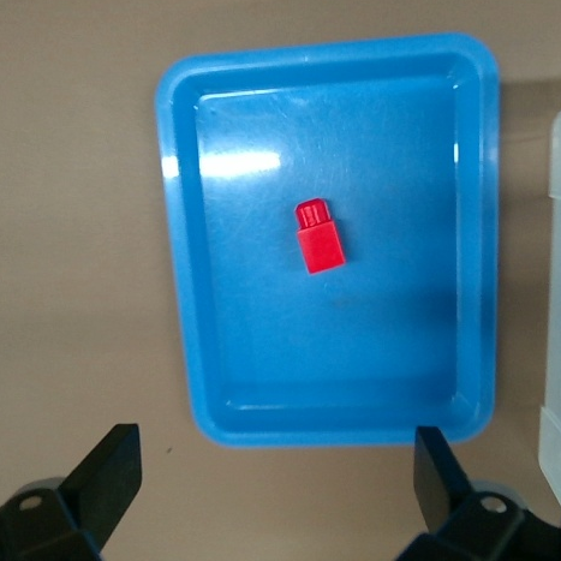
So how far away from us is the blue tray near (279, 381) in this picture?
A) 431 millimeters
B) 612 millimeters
A
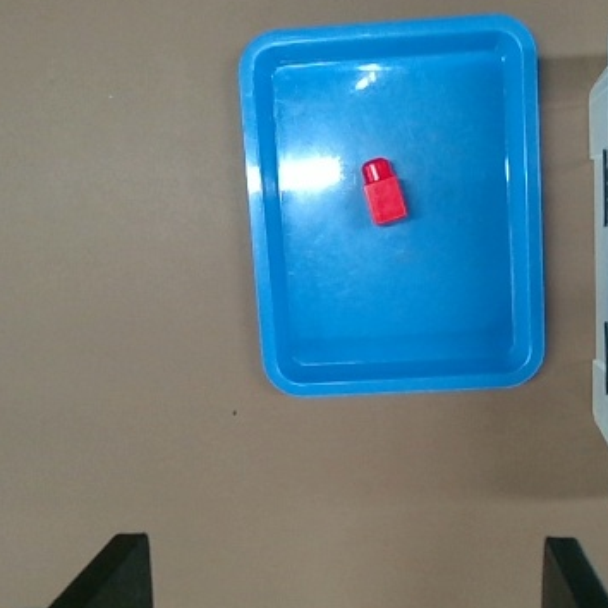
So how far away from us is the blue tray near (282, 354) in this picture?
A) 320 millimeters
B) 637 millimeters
B
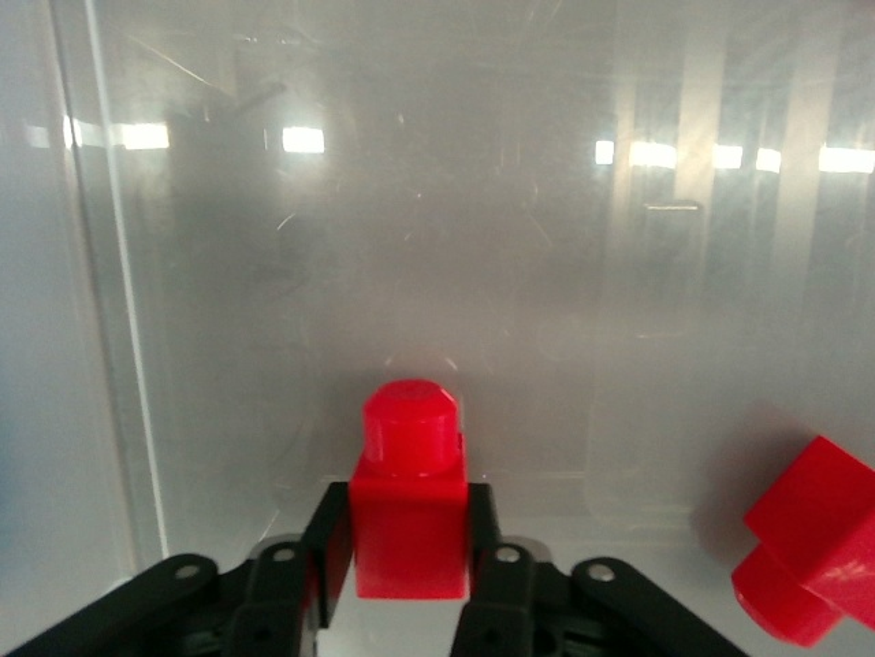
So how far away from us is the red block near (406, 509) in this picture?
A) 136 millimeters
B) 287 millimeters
A
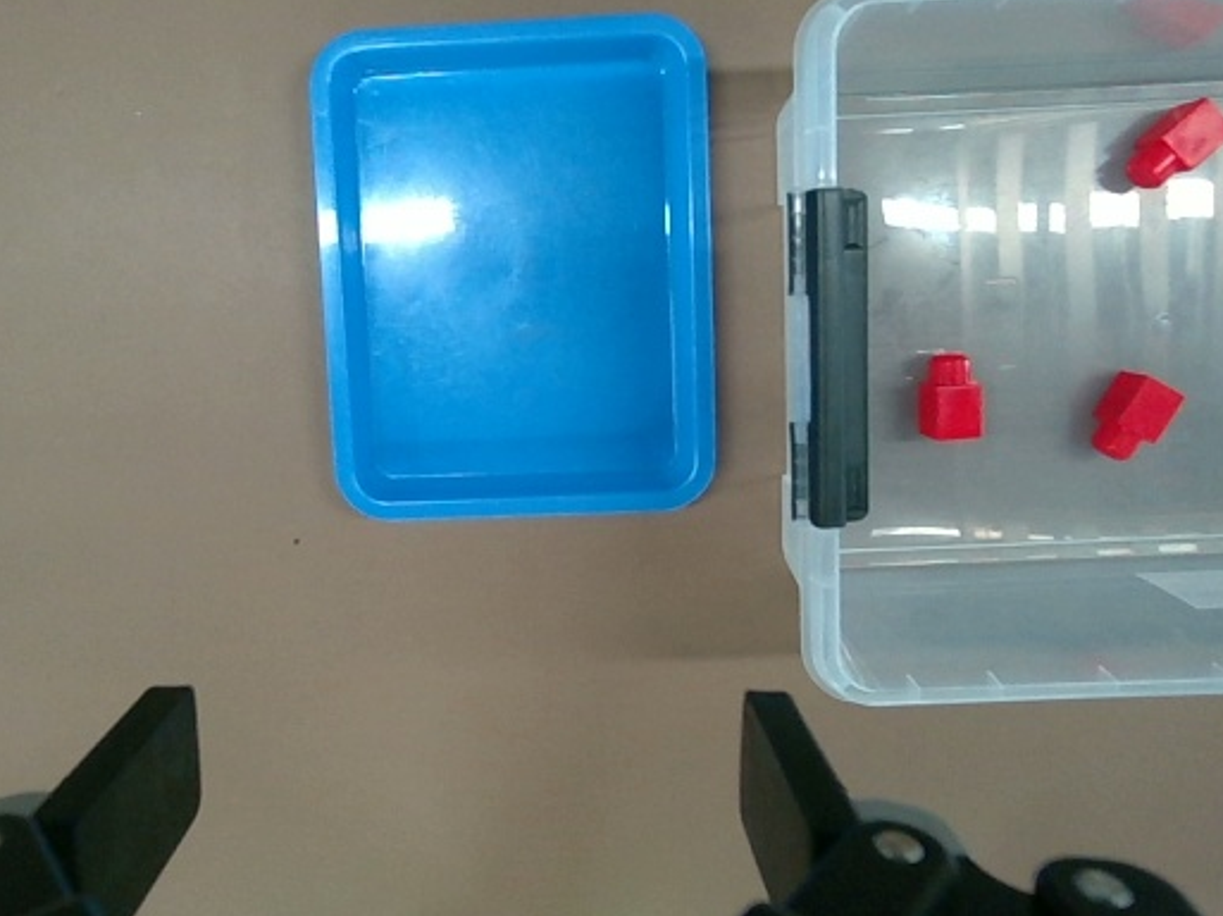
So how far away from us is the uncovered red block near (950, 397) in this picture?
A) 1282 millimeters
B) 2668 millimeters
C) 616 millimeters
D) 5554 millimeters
C
